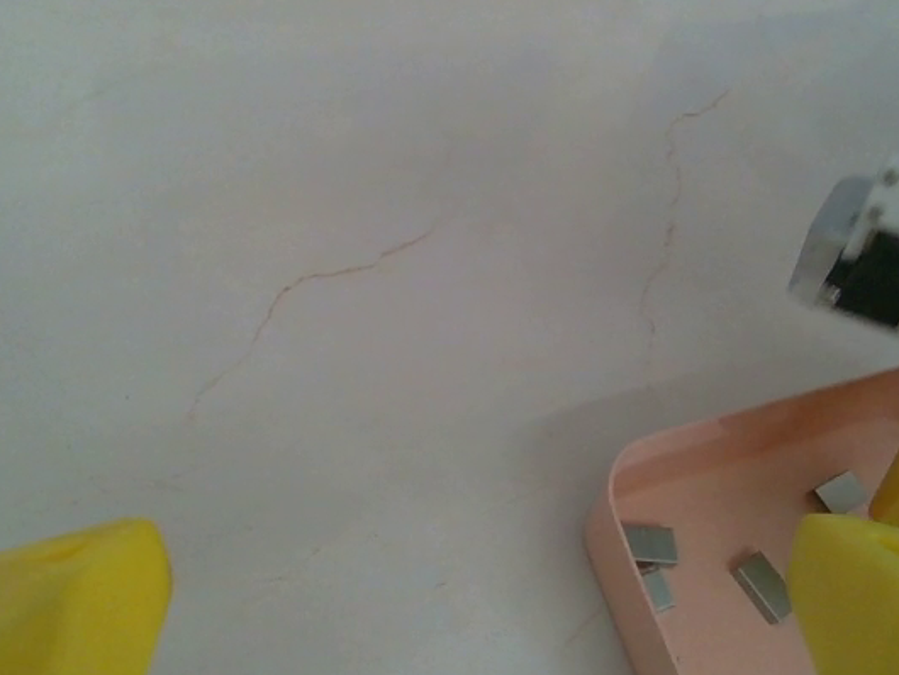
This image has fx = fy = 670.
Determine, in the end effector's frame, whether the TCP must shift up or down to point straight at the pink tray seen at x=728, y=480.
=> Move the gripper down.
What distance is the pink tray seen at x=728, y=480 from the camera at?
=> Looks like 25.6 cm.
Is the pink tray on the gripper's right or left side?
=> Right.
